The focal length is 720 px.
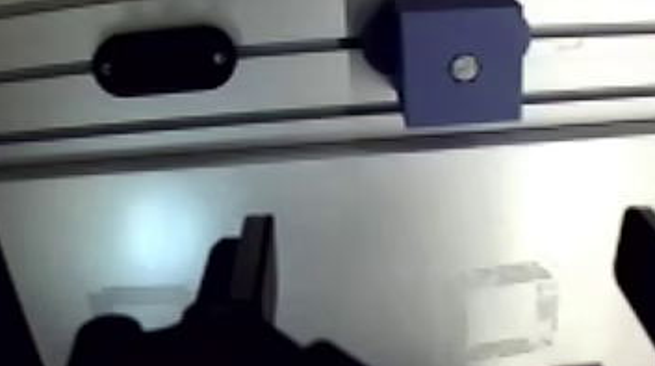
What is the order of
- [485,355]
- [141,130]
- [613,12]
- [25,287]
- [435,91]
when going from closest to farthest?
1. [435,91]
2. [613,12]
3. [141,130]
4. [25,287]
5. [485,355]

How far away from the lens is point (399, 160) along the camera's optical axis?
51.7 centimetres

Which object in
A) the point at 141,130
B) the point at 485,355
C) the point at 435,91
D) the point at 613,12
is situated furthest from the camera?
the point at 485,355

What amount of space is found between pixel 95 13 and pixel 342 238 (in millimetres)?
249

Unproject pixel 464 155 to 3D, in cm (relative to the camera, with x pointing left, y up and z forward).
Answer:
(-10.0, 2.0, 51.6)

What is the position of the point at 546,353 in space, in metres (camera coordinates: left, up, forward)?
(-0.195, -0.154, 0.605)

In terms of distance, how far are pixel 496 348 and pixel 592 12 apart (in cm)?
29.7

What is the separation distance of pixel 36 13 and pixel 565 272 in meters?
0.461

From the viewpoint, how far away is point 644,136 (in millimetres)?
509

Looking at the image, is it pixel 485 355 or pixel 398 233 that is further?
pixel 485 355

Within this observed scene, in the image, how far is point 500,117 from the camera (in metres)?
0.438

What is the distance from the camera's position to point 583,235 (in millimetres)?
549

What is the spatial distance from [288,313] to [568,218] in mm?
239

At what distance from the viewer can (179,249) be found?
550 millimetres

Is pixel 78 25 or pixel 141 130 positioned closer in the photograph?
pixel 78 25

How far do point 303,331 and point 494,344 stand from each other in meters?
0.166

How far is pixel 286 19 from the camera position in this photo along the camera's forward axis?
1.574 ft

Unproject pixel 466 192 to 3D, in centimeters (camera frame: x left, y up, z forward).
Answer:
(-10.4, -0.7, 53.0)

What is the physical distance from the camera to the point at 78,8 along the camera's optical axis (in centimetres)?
47.4

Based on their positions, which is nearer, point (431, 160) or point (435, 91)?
point (435, 91)

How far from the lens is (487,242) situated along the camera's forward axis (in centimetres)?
55.1

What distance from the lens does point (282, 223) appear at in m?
0.540

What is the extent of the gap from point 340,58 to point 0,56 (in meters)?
0.254
